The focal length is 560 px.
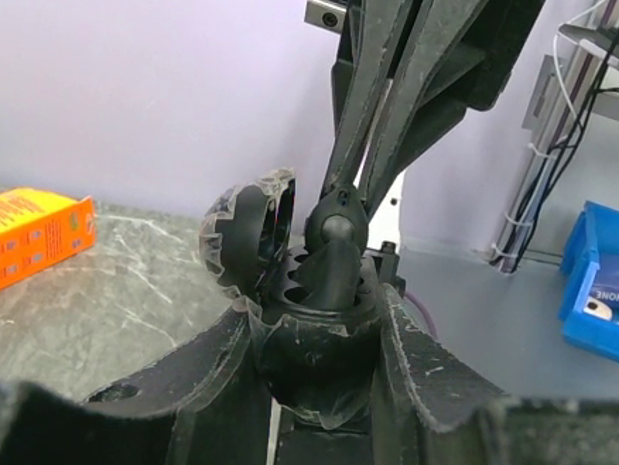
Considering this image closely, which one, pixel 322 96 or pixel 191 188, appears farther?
pixel 191 188

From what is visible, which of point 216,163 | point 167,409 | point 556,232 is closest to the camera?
point 167,409

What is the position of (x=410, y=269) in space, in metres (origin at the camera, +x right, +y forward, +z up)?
(0.142, 0.770, -0.052)

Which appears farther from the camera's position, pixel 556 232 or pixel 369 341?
pixel 556 232

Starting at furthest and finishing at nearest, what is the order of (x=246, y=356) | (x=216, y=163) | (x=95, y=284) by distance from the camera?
(x=216, y=163) → (x=95, y=284) → (x=246, y=356)

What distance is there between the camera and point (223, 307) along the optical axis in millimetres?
640

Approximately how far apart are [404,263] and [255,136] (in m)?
0.28

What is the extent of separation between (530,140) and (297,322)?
0.73m

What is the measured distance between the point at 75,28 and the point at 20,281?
0.33m

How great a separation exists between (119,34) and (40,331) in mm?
386

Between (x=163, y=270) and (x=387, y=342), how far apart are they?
61.3 cm

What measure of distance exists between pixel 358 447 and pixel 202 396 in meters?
0.46

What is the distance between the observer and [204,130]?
0.78 metres

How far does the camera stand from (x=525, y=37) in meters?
0.18

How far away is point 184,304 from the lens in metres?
0.63

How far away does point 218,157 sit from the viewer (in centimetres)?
79.7

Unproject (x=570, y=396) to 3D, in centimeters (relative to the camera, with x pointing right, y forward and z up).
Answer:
(29.2, 59.8, -18.4)

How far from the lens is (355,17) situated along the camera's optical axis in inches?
7.27

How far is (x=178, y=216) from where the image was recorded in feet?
2.61

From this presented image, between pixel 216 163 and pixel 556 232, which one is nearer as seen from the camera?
pixel 216 163

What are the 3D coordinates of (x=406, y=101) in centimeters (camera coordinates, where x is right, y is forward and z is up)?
(2.6, 14.5, 3.5)

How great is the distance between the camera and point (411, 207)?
2.704 feet

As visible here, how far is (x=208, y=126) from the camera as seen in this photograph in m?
0.78
